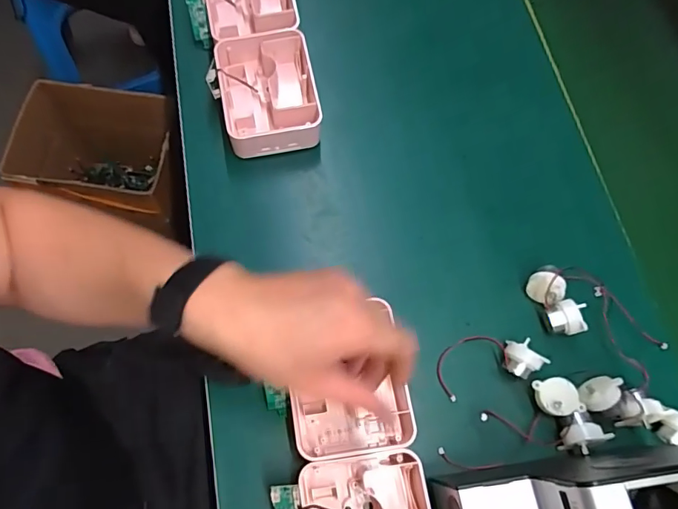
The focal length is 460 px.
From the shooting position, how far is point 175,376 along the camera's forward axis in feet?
1.727

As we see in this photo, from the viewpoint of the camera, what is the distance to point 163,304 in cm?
28.3

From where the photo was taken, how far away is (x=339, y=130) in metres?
0.557

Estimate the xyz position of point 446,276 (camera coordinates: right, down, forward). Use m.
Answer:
(0.115, 0.025, 0.514)

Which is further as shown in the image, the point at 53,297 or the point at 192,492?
the point at 192,492

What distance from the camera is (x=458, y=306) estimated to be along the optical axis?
0.510m

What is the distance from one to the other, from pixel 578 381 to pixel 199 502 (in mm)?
413

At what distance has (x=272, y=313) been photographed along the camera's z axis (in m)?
0.279

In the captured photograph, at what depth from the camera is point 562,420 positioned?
1.346ft

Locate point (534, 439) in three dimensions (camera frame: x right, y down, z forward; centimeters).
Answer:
(16.9, 16.3, 41.0)

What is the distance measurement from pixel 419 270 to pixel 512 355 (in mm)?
134

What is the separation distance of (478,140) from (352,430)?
1.110 feet

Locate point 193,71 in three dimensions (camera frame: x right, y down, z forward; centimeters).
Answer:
(-18.1, -22.4, 57.4)

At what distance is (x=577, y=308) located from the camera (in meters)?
0.438

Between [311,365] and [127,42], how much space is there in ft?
4.670

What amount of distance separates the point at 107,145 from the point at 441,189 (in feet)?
3.149

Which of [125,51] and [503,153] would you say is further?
[125,51]

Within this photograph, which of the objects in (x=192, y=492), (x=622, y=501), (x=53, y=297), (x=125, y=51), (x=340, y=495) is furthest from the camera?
(x=125, y=51)

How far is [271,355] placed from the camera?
0.924 ft

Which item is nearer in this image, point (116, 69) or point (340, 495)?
point (340, 495)

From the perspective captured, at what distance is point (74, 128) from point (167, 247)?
0.974 meters

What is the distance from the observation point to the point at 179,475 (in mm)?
498

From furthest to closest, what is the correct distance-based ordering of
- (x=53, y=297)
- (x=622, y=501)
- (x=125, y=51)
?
(x=125, y=51) → (x=53, y=297) → (x=622, y=501)
